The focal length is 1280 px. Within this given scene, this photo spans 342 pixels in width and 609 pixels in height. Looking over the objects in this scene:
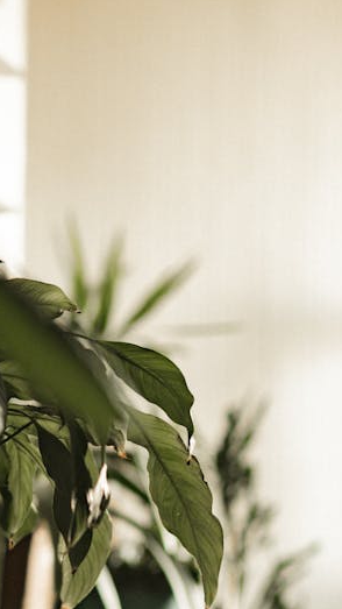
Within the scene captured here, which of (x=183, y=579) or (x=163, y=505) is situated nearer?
(x=163, y=505)

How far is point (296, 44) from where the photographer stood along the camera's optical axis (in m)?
4.23

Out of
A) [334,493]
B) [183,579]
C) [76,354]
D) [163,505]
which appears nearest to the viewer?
[76,354]

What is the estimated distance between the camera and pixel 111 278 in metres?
3.49

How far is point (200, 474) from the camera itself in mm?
1132

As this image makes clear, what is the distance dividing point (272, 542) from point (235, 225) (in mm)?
1029

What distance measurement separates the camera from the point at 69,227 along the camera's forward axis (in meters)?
4.19

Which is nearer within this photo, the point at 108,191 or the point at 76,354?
the point at 76,354

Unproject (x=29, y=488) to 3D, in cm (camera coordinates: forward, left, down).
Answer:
(126, 14, 18)

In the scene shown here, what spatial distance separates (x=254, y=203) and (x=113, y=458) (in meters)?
1.23

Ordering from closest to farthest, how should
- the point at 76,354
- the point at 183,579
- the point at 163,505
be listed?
the point at 76,354, the point at 163,505, the point at 183,579

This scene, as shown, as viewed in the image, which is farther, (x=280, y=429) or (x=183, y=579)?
(x=280, y=429)

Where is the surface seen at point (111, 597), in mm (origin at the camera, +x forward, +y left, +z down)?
(3001, 140, 687)

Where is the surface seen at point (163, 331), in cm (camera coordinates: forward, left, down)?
(417, 2, 9)

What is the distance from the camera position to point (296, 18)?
4233mm

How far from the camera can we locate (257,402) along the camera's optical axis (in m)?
4.12

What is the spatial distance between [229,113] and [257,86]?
0.42 feet

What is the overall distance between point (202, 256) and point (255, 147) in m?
0.40

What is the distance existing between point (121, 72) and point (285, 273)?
34.3 inches

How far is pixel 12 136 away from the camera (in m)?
4.10

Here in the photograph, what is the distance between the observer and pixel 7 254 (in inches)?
155

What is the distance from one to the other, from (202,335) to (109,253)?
0.41m

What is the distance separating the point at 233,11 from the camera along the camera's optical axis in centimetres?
425
